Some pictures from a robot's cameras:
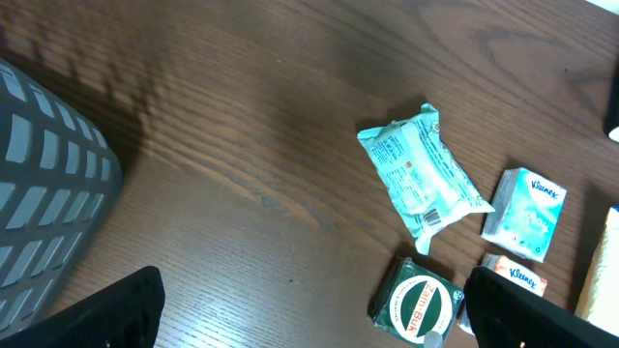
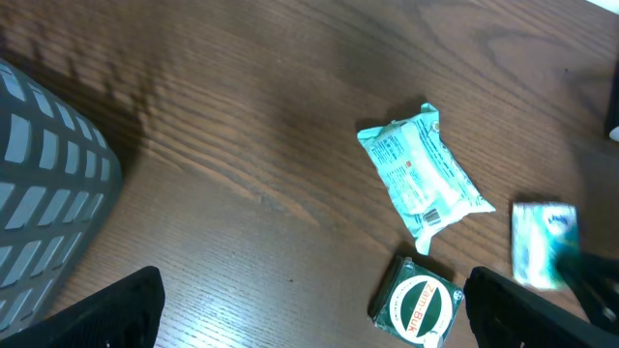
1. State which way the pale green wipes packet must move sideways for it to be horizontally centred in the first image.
left
